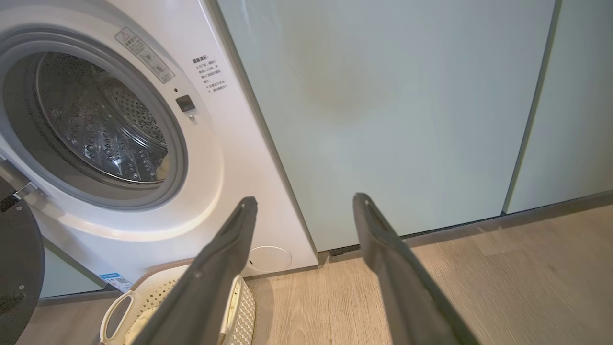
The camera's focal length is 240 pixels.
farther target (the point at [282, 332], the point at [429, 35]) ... The point at [282, 332]
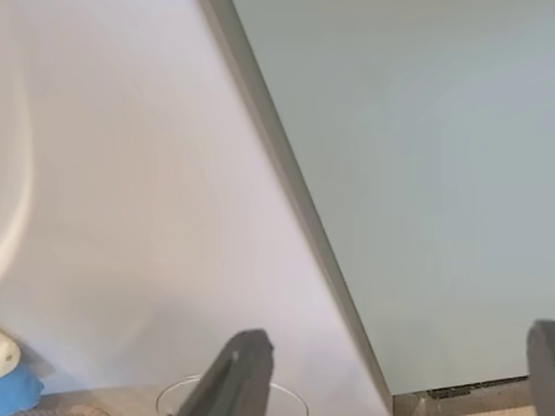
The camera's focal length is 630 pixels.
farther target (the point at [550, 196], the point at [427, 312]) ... The point at [427, 312]
